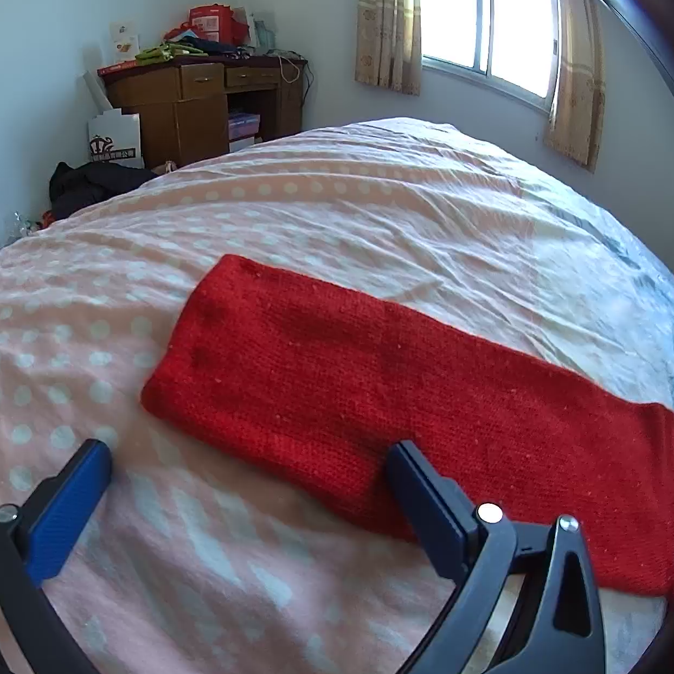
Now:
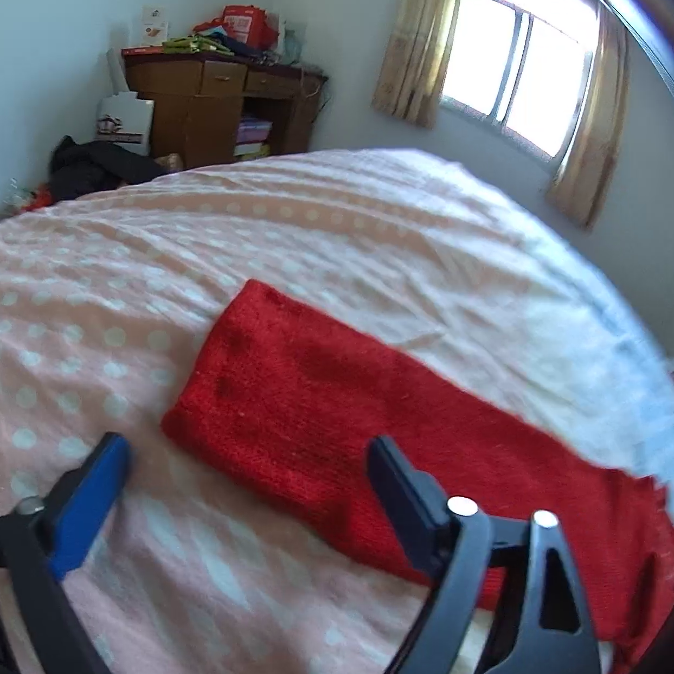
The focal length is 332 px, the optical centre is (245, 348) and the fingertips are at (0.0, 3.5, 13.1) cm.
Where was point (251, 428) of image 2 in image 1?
[230, 394]
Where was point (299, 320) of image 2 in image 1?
[278, 286]
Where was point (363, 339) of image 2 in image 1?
[348, 295]
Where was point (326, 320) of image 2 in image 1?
[306, 282]
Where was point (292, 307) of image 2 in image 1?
[269, 274]
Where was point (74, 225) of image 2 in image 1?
[62, 239]
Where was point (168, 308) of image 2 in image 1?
[148, 294]
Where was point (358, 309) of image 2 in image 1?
[344, 269]
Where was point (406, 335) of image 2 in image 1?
[400, 287]
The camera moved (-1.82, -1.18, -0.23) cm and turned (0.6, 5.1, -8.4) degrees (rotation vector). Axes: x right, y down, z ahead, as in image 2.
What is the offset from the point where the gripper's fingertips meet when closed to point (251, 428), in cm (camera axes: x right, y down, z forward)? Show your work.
Same point in image 1: (230, 394)
Lens distortion: small
With the camera's turn undone = (230, 394) rotated by (-0.6, -5.1, 8.4) degrees = (193, 393)
Disparity in x = 193 - 251 = -58 px
Pixels from centre = 193 - 245 = -52 px
Depth = (focal length * move right - pixels from centre * move ahead) / disparity = (332 * (-1.82) - (-52) * (-0.23)) / (-58) = (-604.24 - 11.96) / (-58) = -616.2 / (-58) = 10.6 cm
Right of the camera = (x - centre x) * depth / focal length = (251 - 245) * 10.6 / 332 = 0.2 cm
Down from the camera = (y - centre y) * depth / focal length = (428 - 348) * 10.6 / 332 = 2.6 cm
Offset = (right, down, depth) - fingertips = (0.2, 2.6, 10.6) - (0.0, 3.5, 13.1) = (0.2, -0.9, -2.5) cm
Would the fingertips close on that exact spot? maybe
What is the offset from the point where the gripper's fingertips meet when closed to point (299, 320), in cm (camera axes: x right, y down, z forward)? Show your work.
Same point in image 1: (278, 286)
Lens distortion: small
With the camera's turn undone = (278, 286) rotated by (-0.6, -5.1, 8.4) degrees = (257, 293)
Disparity in x = 257 - 299 = -42 px
Pixels from centre = 257 - 245 = 12 px
Depth = (focal length * move right - pixels from centre * move ahead) / disparity = (332 * (-1.82) - 12 * (-0.23)) / (-42) = (-604.24 - (-2.76)) / (-42) = -601.48 / (-42) = 14.3 cm
Right of the camera = (x - centre x) * depth / focal length = (299 - 245) * 14.3 / 332 = 2.3 cm
Down from the camera = (y - centre y) * depth / focal length = (320 - 348) * 14.3 / 332 = -1.2 cm
Offset = (right, down, depth) - fingertips = (2.3, -1.2, 14.3) - (0.0, 3.5, 13.1) = (2.3, -4.7, 1.2) cm
Would the fingertips close on that exact spot? no
